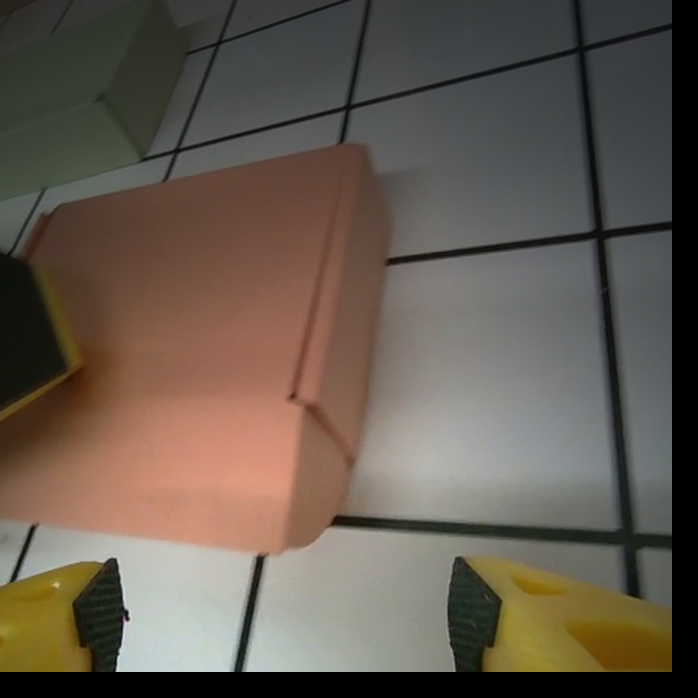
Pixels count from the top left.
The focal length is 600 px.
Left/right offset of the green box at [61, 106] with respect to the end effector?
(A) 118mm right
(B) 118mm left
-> (B)
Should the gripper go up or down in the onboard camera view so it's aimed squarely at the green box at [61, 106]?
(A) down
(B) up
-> (B)
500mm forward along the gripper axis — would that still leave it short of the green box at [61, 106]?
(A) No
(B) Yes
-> (A)
